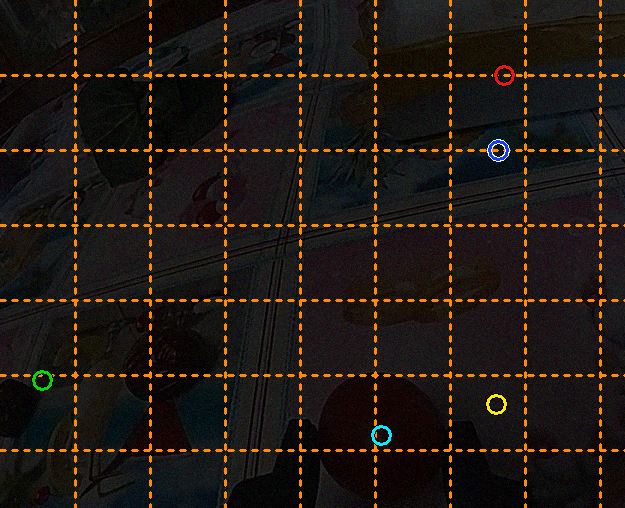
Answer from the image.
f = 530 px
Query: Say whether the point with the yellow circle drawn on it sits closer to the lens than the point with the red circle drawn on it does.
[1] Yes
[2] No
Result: 1
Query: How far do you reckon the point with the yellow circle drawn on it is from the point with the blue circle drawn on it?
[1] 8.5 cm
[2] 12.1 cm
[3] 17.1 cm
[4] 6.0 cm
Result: 2
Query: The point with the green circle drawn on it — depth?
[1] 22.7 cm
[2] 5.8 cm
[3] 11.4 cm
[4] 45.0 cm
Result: 1
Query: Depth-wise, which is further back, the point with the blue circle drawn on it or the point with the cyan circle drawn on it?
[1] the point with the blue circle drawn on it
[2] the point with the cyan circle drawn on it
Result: 1
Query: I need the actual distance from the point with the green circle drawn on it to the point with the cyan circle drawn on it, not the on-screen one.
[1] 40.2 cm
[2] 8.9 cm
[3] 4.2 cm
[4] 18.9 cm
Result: 4
